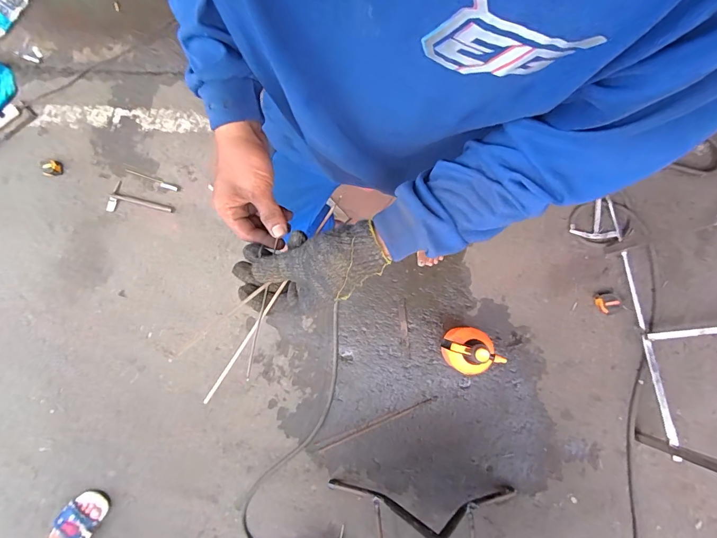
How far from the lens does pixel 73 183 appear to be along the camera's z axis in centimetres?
139.8

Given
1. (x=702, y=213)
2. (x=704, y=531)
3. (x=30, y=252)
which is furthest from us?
(x=30, y=252)

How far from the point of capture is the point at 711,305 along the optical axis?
3.707 feet

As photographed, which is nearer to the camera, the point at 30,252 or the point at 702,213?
the point at 702,213

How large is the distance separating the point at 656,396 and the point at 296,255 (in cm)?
127.5

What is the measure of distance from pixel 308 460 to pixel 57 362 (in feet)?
3.000

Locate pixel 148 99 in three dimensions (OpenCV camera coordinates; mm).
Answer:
(-793, -641, 1434)

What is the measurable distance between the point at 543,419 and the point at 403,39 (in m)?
1.280

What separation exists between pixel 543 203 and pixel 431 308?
95.8 centimetres

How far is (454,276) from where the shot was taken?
4.232 ft

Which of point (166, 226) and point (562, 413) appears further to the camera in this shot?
point (166, 226)

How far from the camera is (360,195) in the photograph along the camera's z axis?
1.302 metres

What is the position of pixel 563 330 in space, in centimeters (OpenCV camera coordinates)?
(66.6, 19.9, 123.5)

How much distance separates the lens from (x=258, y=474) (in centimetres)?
121.1

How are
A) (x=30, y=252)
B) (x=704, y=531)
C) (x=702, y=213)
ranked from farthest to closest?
(x=30, y=252)
(x=702, y=213)
(x=704, y=531)

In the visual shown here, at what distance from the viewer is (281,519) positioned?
1.183 metres

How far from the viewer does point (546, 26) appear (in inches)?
7.47

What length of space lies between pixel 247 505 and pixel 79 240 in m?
1.094

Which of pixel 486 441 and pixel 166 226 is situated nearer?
pixel 486 441

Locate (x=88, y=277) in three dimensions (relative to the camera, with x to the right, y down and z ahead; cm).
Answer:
(-96.6, 3.1, 135.5)

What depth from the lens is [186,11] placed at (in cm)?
34.2

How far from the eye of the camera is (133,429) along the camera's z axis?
124.3 cm

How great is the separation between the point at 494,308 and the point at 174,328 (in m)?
1.088
